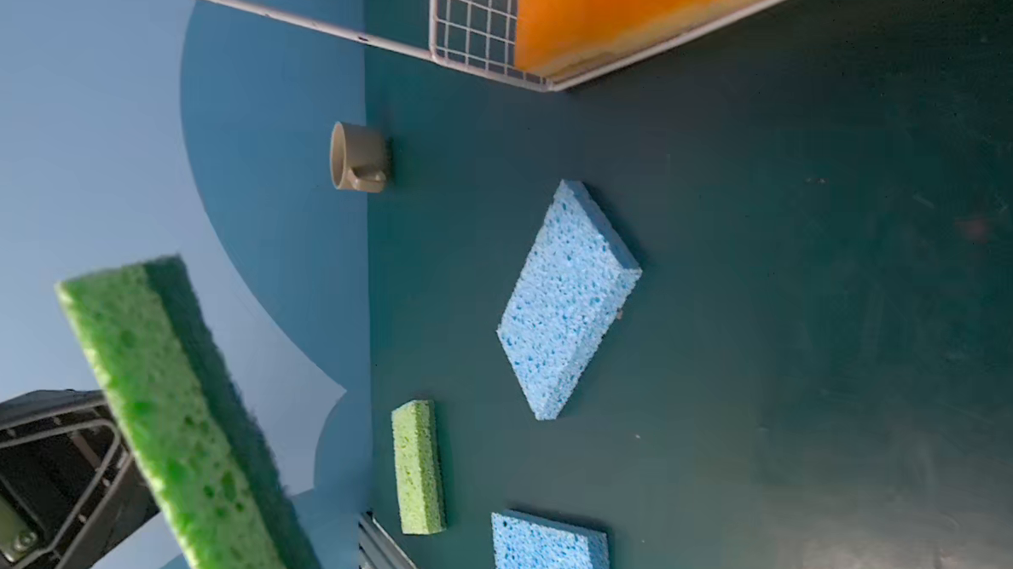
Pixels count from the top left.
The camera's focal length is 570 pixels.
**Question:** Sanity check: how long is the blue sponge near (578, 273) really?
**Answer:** 120 mm

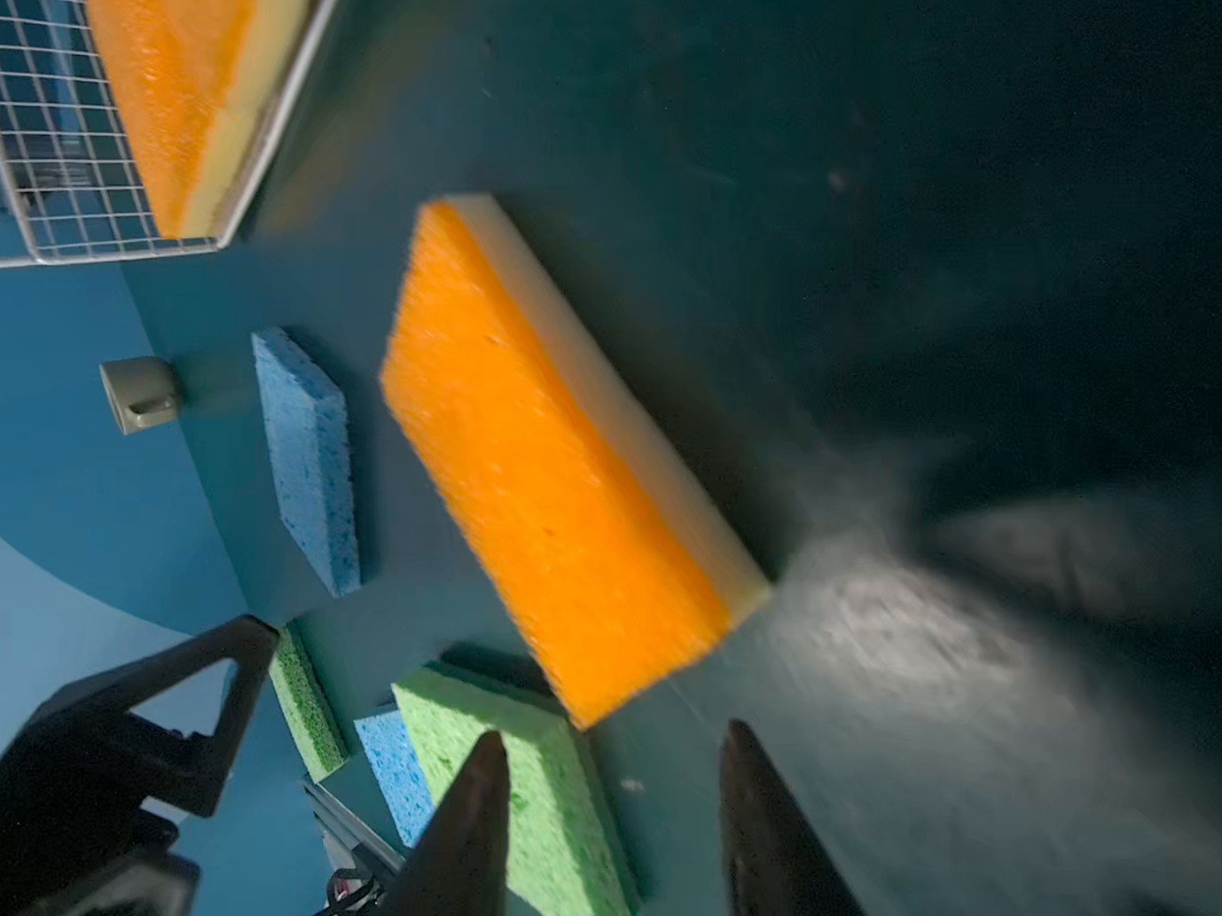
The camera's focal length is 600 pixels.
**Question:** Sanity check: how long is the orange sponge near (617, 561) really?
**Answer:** 114 mm

